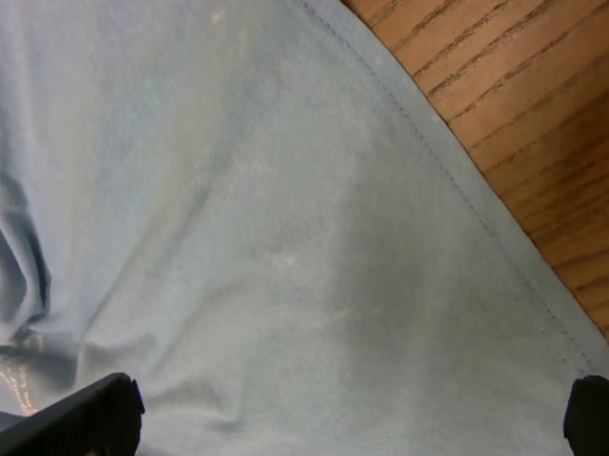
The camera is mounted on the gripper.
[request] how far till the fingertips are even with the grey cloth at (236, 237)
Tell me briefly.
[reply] Around 4.1 inches forward.
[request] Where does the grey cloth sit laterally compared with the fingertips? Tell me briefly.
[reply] For the grey cloth: 2.0 inches left.
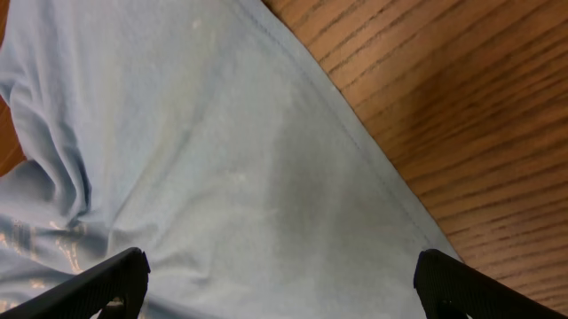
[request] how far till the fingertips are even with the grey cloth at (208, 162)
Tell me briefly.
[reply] Around 4.1 inches forward.
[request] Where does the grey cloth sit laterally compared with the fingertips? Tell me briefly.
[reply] For the grey cloth: 2.0 inches left.
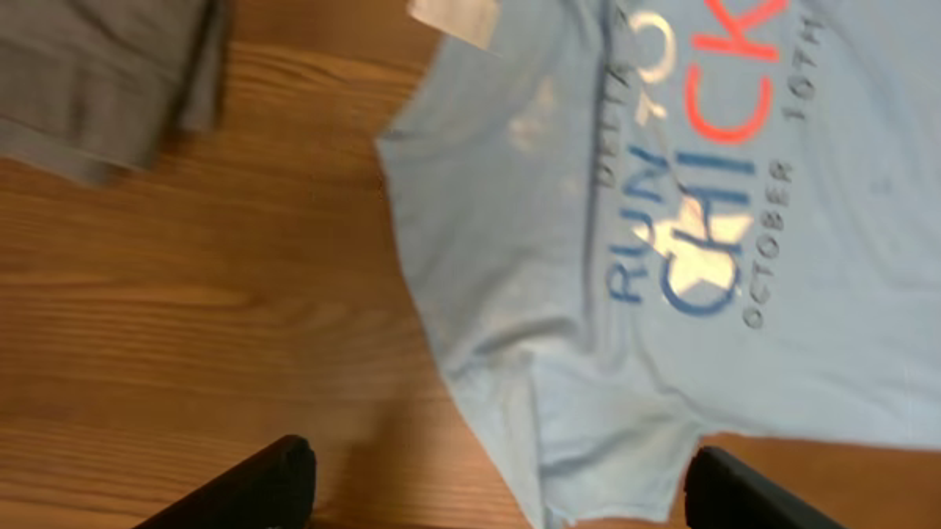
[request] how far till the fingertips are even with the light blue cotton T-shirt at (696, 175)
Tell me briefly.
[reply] Around 10.5 inches forward.
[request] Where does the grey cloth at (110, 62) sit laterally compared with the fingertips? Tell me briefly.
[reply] For the grey cloth at (110, 62): 7.5 inches left.
